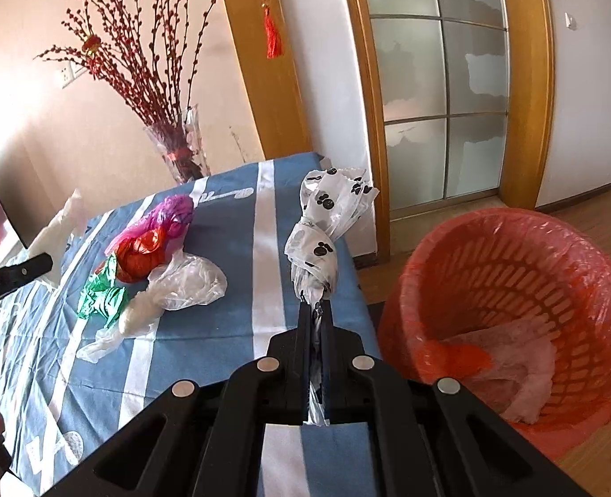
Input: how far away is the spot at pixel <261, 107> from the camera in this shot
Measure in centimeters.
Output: 75.7cm
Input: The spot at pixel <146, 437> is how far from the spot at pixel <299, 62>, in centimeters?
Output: 88.6cm
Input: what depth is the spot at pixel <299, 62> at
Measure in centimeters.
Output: 69.2cm
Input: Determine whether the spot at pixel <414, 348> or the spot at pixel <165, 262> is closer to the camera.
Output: the spot at pixel <414, 348>
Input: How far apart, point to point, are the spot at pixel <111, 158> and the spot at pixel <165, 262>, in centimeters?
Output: 81.2cm
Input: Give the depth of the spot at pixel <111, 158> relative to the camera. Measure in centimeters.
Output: 78.4cm
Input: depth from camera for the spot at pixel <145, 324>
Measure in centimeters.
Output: 22.3cm
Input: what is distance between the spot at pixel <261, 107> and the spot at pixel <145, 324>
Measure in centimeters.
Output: 73.3cm
